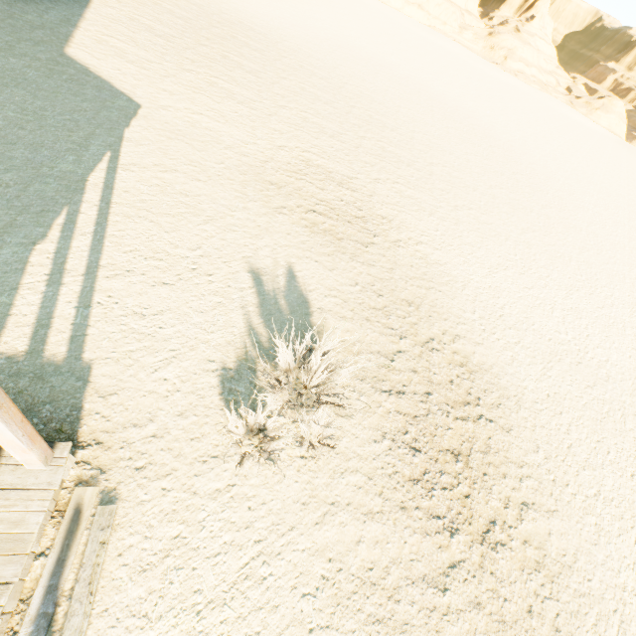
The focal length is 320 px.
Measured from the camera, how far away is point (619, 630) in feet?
16.3

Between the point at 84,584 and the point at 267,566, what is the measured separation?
1921 millimetres

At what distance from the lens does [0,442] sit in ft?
9.04

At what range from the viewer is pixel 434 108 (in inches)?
914

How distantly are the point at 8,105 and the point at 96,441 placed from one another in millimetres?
8461

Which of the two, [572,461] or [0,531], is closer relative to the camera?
[0,531]

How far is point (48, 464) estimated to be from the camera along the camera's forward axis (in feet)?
11.2

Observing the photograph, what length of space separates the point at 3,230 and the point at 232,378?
15.3 feet

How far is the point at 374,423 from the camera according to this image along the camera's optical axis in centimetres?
566

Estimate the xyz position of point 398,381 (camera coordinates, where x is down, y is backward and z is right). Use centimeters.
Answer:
(128, -645, 164)

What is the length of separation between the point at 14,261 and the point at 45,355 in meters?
1.91

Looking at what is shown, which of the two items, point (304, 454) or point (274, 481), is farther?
point (304, 454)

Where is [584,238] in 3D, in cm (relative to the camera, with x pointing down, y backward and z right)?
(-416, -1675, 1405)

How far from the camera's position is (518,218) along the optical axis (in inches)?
593

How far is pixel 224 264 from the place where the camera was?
22.0 ft

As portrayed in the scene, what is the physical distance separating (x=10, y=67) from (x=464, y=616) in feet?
49.6

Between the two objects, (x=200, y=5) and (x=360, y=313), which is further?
(x=200, y=5)

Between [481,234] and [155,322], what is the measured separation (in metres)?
12.0

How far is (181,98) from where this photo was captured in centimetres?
1051

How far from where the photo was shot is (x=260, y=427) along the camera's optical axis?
4711 mm

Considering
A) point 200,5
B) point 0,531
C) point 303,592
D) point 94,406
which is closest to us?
point 0,531

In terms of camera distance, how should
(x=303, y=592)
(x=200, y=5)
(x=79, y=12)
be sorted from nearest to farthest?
(x=303, y=592), (x=79, y=12), (x=200, y=5)

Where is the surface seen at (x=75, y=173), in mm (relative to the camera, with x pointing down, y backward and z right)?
(-3090, -6797, -5193)
